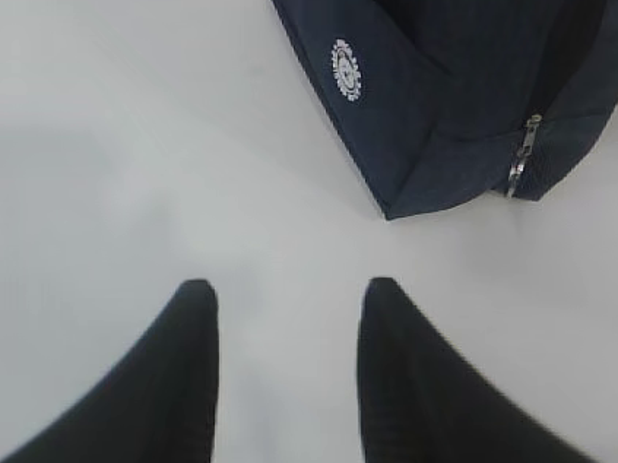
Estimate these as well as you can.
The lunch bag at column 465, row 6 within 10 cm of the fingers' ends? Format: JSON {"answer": false}
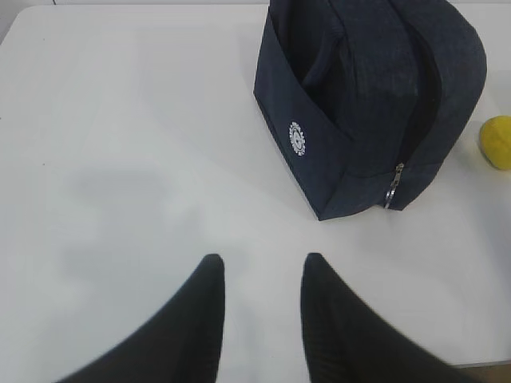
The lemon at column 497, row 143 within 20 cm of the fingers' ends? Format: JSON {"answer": false}
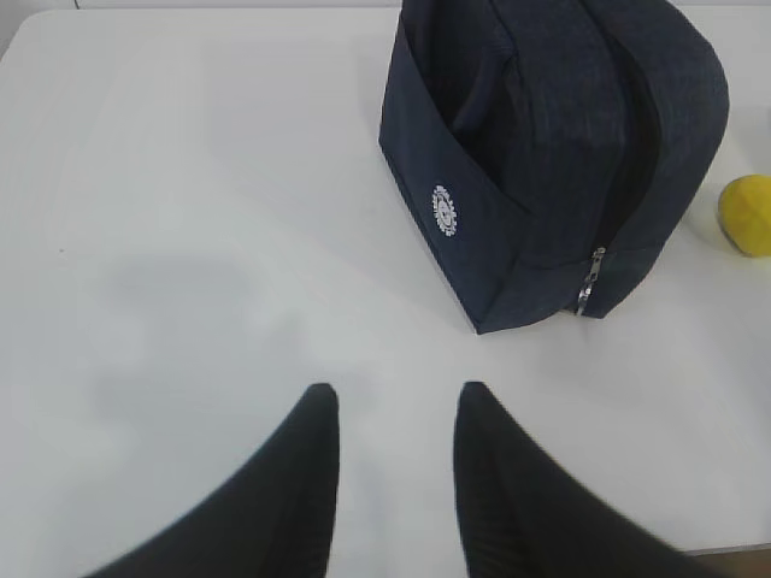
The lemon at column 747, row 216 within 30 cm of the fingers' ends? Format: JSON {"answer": false}
